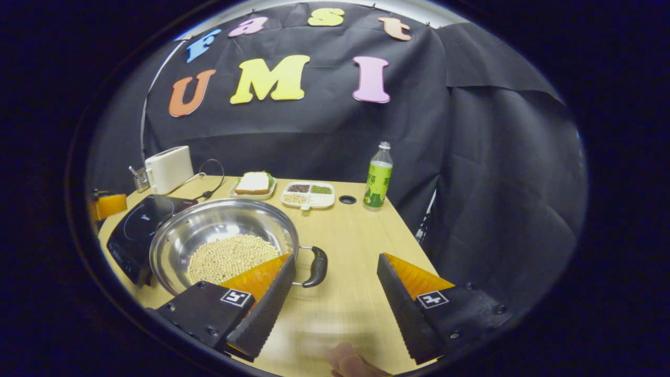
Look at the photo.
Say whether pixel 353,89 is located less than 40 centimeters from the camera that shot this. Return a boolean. false
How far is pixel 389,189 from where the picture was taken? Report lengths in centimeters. 79.0 centimeters
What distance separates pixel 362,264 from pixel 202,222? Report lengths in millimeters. 337 millimeters
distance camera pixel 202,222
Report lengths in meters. 0.268 meters
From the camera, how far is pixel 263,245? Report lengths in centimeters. 27.6 centimeters
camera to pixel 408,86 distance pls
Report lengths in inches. 22.9 inches
